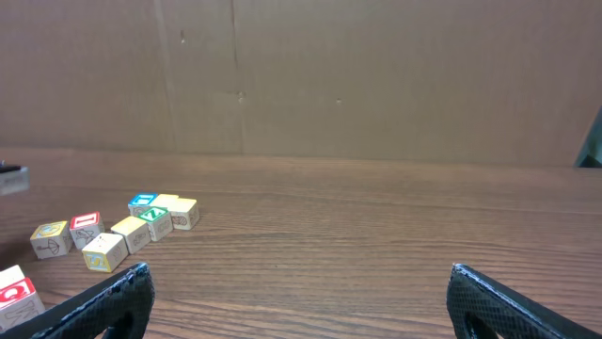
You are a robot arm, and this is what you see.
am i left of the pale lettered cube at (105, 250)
No
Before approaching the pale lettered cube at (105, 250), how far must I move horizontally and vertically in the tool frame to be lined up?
Left by 21.3 centimetres, down by 15.0 centimetres
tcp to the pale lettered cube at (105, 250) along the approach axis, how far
About 19.2 centimetres
